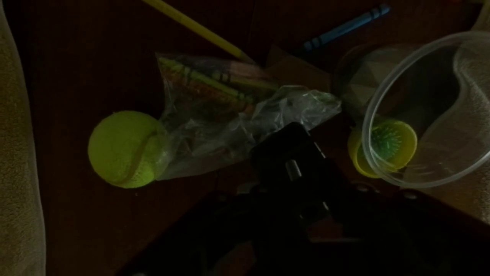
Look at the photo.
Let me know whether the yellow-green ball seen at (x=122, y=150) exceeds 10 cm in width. No.
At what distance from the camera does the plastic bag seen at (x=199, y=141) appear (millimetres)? 211
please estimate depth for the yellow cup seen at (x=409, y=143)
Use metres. 0.258
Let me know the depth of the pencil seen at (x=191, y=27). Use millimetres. 227
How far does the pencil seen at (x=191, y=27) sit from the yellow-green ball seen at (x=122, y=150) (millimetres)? 111
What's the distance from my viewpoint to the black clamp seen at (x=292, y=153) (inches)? 7.4
